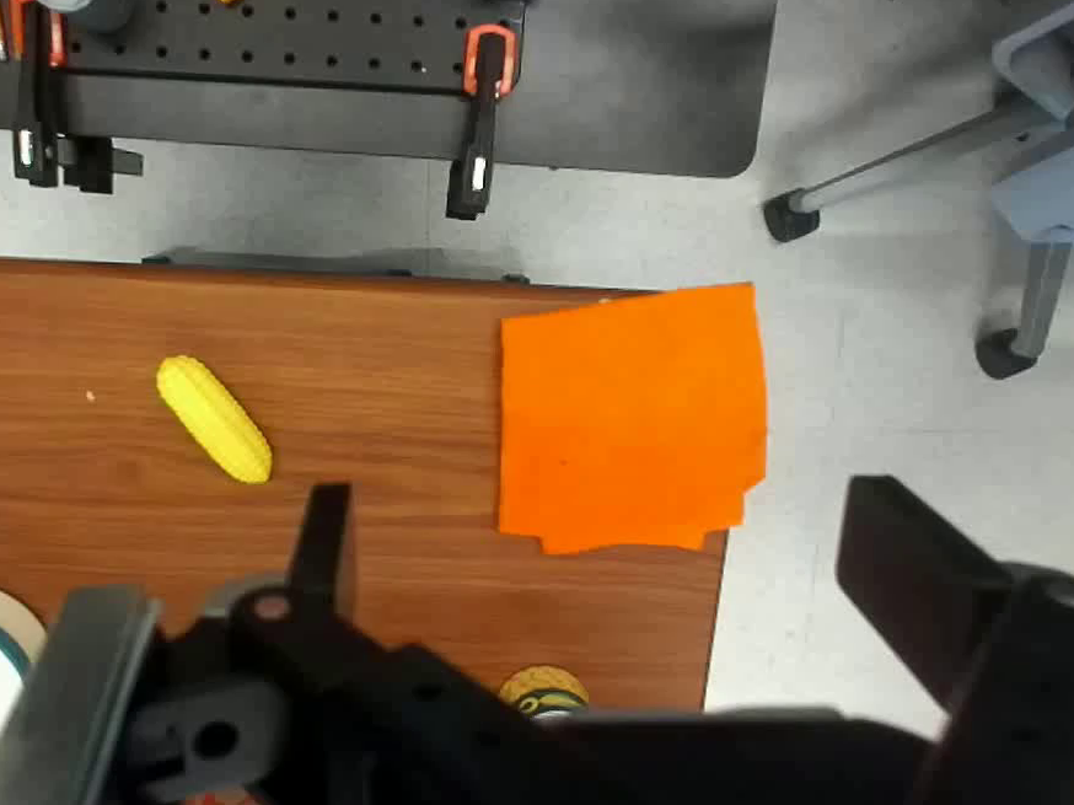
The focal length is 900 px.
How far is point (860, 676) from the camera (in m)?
1.441
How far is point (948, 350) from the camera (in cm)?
132.3
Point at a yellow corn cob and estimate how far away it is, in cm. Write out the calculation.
Location: (198, 396)
Edge pixels: (165, 359), (266, 480)
Size in the image = √((266 − 165)² + (480 − 359)²) = 158 px
True size ≈ 9.1 cm
Depth = focal length × true size ÷ size in the image = 900 × 9.1 ÷ 158 = 51.8 cm
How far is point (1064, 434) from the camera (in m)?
1.360
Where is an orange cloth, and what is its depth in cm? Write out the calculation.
Location: (634, 412)
Edge pixels: (502, 424), (765, 414)
Size in the image = √((765 − 502)² + (424 − 414)²) = 263 px
True size ≈ 16.4 cm
Depth = focal length × true size ÷ size in the image = 900 × 16.4 ÷ 263 = 56.1 cm
